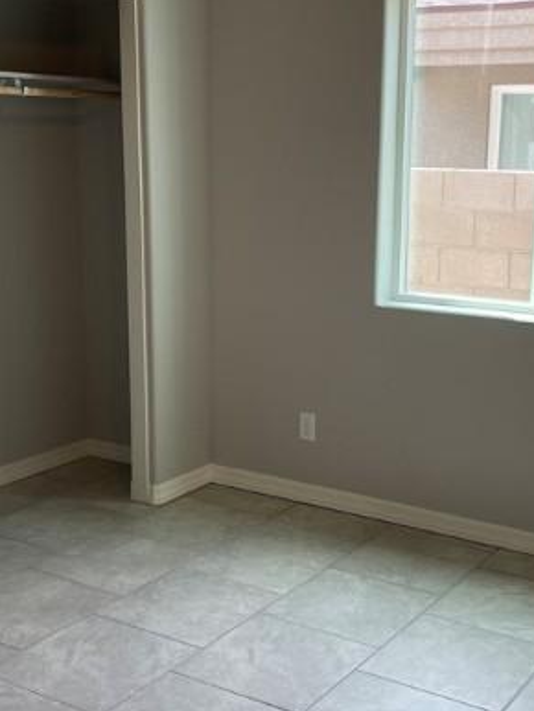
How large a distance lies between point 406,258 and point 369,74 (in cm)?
72

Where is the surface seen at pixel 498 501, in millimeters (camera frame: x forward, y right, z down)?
(3911, 892, 565)

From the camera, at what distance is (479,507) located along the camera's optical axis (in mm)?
3961

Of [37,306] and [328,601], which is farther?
[37,306]

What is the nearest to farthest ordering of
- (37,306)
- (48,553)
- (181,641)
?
(181,641) → (48,553) → (37,306)

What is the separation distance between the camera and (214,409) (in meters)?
4.59

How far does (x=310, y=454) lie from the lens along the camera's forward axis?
4367 mm

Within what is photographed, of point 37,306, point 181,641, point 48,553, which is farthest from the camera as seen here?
point 37,306

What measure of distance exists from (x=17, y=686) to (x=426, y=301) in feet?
6.83

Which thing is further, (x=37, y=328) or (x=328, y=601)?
(x=37, y=328)

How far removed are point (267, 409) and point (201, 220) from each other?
86 centimetres

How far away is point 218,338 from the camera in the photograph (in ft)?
14.8

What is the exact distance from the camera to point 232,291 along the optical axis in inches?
175

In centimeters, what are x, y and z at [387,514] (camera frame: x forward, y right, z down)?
(419, 50, 66)

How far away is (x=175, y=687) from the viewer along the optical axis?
9.57ft

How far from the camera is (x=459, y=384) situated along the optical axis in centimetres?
392

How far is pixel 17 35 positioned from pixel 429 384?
90.6 inches

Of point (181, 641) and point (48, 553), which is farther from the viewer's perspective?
point (48, 553)

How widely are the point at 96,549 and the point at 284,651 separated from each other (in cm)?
105

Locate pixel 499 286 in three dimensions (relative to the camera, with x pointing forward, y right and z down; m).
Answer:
(3.86, 0.89, -0.26)

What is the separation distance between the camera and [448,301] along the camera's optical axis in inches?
157

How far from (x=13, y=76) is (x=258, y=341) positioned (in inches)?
56.4

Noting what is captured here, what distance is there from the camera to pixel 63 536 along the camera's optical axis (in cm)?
401
